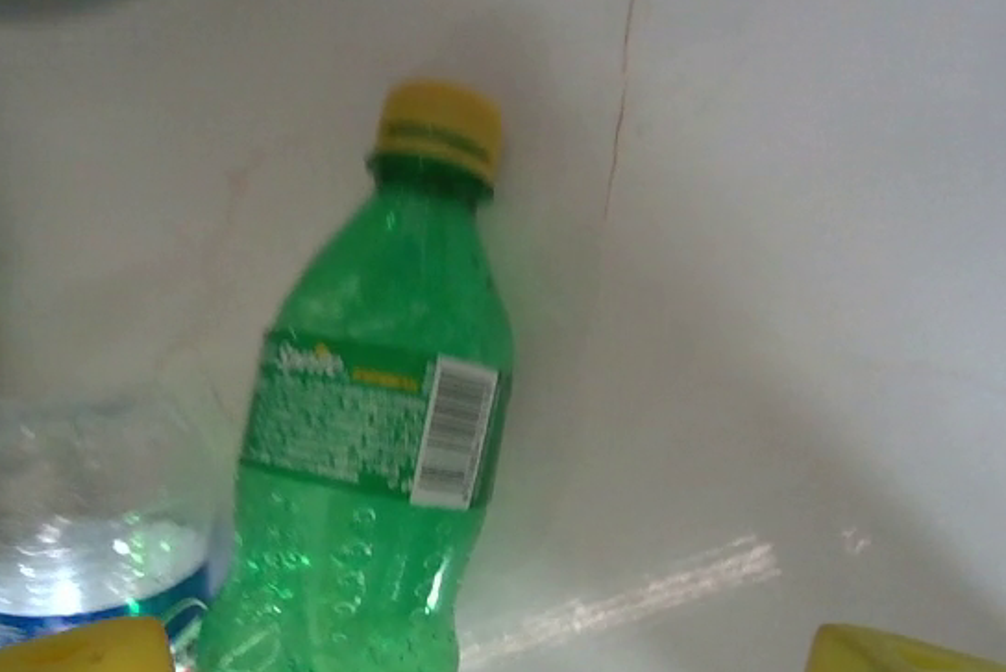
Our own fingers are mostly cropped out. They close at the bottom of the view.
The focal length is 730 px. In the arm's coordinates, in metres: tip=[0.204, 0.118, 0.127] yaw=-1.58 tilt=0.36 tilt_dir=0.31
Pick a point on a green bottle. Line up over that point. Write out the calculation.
Green bottle: at (328, 643)
Going straight down, the gripper lands at: (538, 470)
Offset right in the picture ≈ -0.042 m
Offset up in the picture ≈ -0.026 m
Picture right, in the arm's axes = (cos(yaw), sin(yaw)) = (cos(-1.58), sin(-1.58)) = (-0.009, -1.000)
Picture up, in the arm's axes = (-sin(yaw), cos(yaw)) = (1.000, -0.009)
Move = offset right · picture right + offset up · picture up = -0.042 · (-0.009, -1.000) + (-0.026) · (1.000, -0.009) = (-0.026, 0.042) m
New position = tip + move = (0.204, 0.118) + (-0.026, 0.042) = (0.178, 0.160) m
Length of the move = √((-0.026)² + 0.042²) = 0.049 m
Lined up to begin with (within 0.02 m)? 0.049 ≥ 0.02, so no
